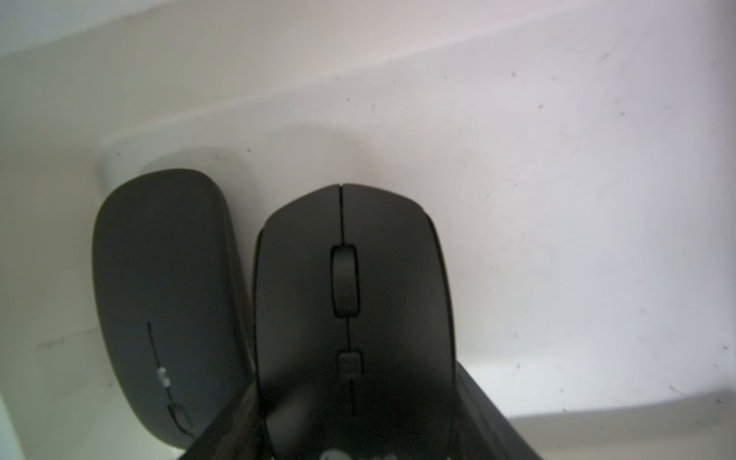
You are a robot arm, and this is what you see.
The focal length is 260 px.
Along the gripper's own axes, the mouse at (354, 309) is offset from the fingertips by 0.3cm left, 4.0cm up and 1.1cm back.
